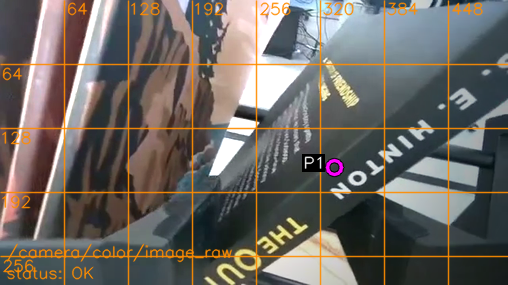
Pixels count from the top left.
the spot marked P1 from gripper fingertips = 44 millimeters.
